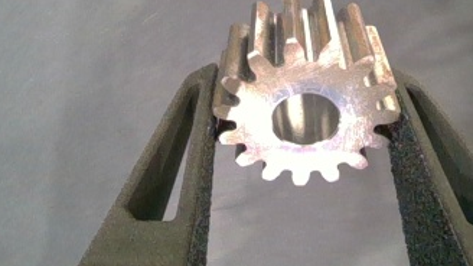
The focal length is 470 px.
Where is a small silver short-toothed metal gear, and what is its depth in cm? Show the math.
Pixel: (306, 99)
Edge pixels: (214, 96), (393, 78)
Size in the image = sqrt((393 - 214)^2 + (96 - 78)^2) = 180 px
Physical size ≈ 3.9 cm
Depth = focal length * physical size / size in the image = 470 * 3.9 / 180 = 10.2 cm
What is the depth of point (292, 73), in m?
0.098
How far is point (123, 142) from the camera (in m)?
0.236
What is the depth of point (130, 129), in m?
0.232
